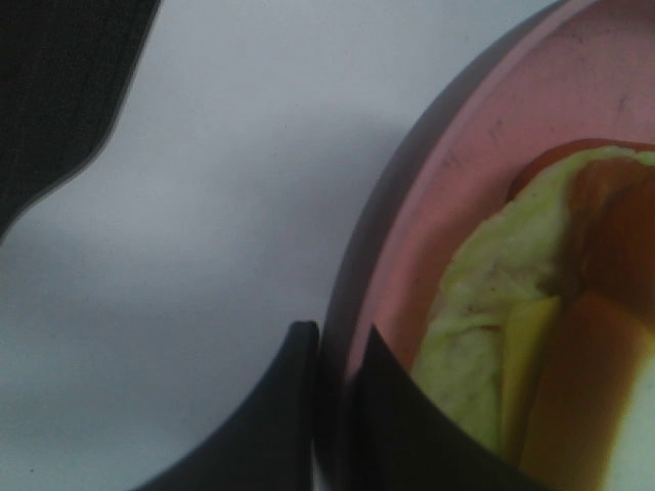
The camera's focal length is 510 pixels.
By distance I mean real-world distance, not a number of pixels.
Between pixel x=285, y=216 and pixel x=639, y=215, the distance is 17.5cm.
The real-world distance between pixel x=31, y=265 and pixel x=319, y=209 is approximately 13.3cm.
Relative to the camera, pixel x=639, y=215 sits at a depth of 10.9cm.
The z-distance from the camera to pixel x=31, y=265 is 21.3cm.
